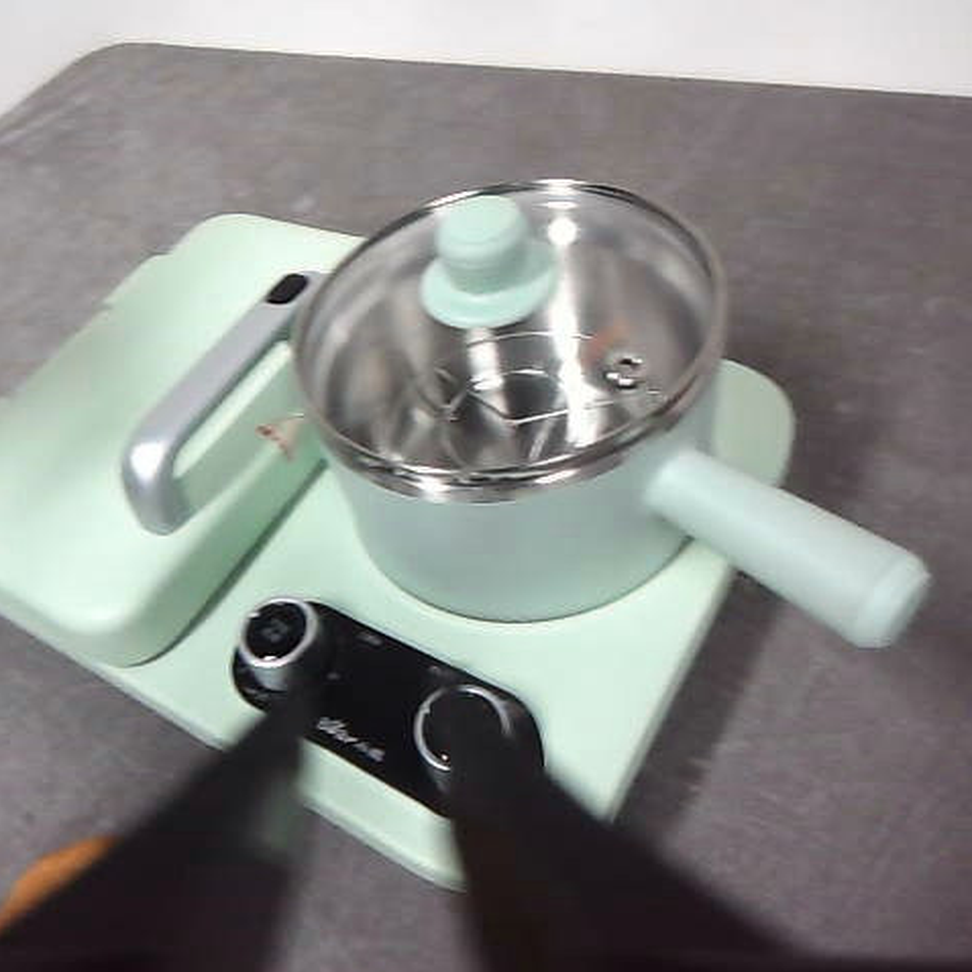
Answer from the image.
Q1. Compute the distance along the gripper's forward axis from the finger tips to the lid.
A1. 0.214 m

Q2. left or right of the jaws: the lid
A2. right

